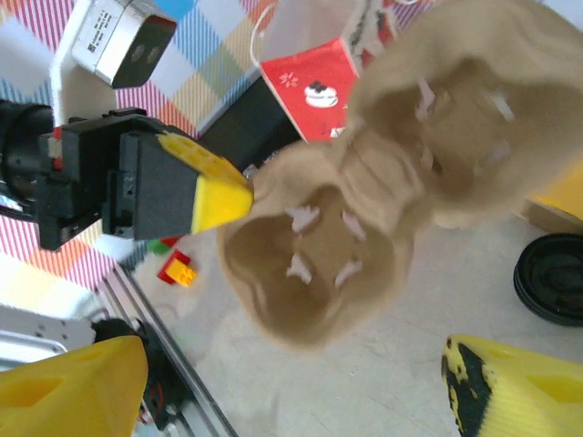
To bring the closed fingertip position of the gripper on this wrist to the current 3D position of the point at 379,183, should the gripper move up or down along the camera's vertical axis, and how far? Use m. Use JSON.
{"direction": "up", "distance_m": 0.054}

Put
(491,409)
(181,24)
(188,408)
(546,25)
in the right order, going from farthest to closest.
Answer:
(181,24)
(188,408)
(546,25)
(491,409)

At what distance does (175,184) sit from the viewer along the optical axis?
0.629 ft

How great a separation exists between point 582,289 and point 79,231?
1.446 feet

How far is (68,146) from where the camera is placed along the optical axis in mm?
164

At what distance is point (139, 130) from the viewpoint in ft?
0.67

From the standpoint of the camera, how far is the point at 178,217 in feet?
0.65

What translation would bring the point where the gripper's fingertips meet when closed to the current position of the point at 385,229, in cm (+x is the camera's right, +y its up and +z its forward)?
(4.9, 3.0, 9.2)

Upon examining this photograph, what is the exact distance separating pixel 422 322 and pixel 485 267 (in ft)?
0.34

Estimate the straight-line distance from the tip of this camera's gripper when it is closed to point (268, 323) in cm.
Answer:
10.8

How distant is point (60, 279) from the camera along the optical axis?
29.83 inches

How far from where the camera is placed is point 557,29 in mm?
161

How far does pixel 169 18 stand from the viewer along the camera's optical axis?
0.605 ft

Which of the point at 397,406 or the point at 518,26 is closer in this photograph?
the point at 518,26

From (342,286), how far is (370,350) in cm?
28.1

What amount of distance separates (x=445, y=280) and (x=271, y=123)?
1.403 ft

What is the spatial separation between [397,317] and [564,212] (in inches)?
8.50

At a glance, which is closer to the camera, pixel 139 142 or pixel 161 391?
pixel 139 142

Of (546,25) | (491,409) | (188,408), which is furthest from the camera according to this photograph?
(188,408)

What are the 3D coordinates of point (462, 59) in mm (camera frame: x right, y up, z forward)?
(92, 84, 187)

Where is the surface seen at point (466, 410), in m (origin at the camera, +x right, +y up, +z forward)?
(0.041, -0.044, 0.081)

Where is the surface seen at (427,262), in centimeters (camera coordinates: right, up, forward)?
(18.5, -5.7, 47.1)

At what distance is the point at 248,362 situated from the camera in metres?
0.52

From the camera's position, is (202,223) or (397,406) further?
(397,406)

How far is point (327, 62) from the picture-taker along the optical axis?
0.39 metres

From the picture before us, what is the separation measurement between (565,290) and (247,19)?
0.77m

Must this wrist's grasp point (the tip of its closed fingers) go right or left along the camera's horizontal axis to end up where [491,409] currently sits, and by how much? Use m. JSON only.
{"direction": "right", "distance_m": 0.040}
